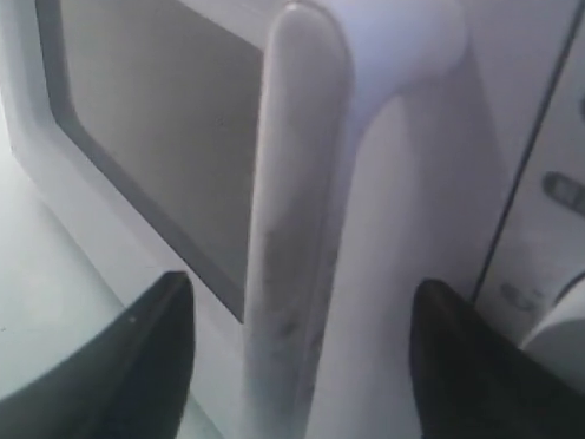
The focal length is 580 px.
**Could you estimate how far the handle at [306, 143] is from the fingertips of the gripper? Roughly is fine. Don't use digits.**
Four centimetres

